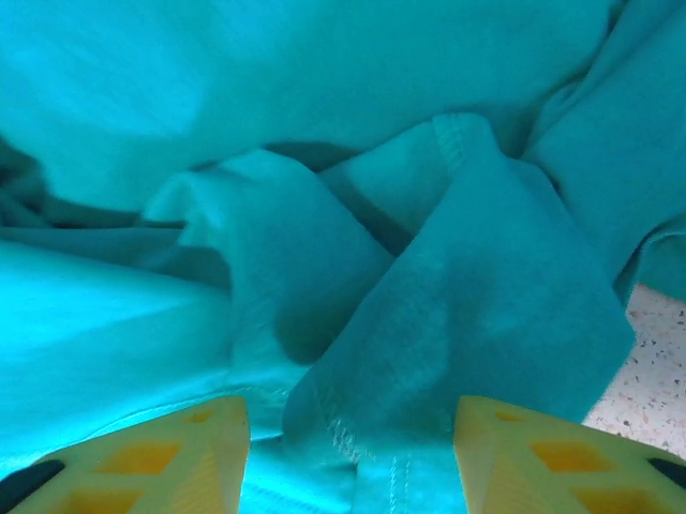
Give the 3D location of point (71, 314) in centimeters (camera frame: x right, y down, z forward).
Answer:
(-6.9, 1.3, 10.5)

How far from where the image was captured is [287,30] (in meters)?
0.112

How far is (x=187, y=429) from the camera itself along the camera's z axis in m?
0.075

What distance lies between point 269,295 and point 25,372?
0.216ft

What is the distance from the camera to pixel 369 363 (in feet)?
0.302

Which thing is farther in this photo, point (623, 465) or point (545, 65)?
point (545, 65)

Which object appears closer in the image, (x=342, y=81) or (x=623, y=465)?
(x=623, y=465)

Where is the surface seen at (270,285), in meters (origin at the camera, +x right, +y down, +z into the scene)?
(-0.019, 0.006, 0.110)

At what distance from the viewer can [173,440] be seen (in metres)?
0.071

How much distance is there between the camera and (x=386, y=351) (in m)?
0.092

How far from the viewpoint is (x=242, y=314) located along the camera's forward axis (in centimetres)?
10.9

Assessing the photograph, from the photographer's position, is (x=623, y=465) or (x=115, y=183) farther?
(x=115, y=183)

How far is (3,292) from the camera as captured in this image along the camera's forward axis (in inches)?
3.93

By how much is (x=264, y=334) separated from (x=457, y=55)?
0.098 meters

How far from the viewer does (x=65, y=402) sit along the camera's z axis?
108 millimetres

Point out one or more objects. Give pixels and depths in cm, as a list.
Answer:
- stitched hem (456, 134): 11.8 cm
- cloth (322, 107): 12.4 cm

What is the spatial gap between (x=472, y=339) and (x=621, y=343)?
41 millimetres

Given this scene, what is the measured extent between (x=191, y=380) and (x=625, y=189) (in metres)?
0.134
